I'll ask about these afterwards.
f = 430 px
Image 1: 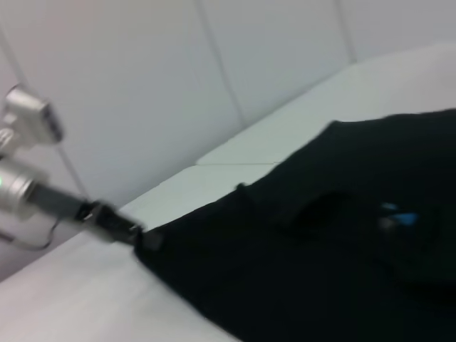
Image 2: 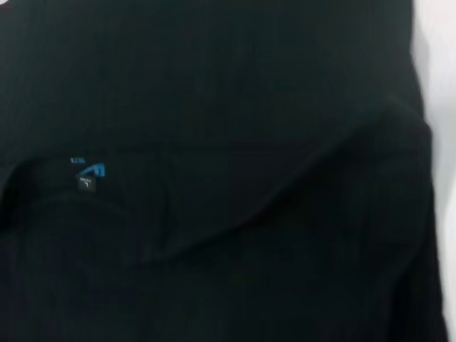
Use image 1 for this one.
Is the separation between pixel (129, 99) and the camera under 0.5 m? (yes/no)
no
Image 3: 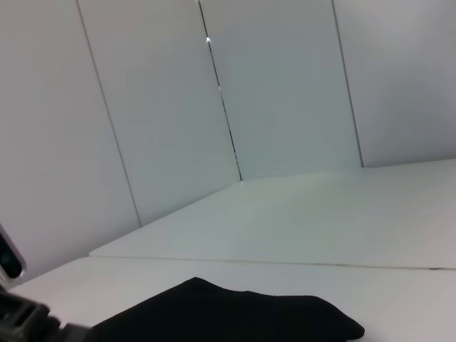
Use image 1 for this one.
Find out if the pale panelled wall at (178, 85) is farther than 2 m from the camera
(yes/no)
no
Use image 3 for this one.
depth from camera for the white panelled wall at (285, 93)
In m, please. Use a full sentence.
The distance between the camera and the white panelled wall at (285, 93) comes out to 1.187 m.
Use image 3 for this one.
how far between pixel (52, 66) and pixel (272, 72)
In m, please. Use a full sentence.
The distance of pixel (52, 66) from pixel (272, 72) is about 0.558 m.
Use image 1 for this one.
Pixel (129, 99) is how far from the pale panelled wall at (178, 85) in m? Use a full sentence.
Going straight from the pale panelled wall at (178, 85) to pixel (129, 99) covers 0.116 m.
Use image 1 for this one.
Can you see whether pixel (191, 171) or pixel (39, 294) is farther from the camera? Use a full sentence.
Of pixel (191, 171) and pixel (39, 294), the more remote from the camera is pixel (191, 171).
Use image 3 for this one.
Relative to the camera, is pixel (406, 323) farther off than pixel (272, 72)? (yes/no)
no
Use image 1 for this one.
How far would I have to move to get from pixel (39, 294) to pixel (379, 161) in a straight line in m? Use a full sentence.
The actual distance between pixel (39, 294) and pixel (379, 161) is close to 0.484 m.
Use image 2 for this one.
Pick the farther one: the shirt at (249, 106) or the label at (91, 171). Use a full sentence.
As for the shirt at (249, 106) and the label at (91, 171), the farther away is the label.
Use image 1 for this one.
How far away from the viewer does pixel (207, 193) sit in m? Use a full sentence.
Along the camera's viewing axis, pixel (207, 193) is 0.695 m out.
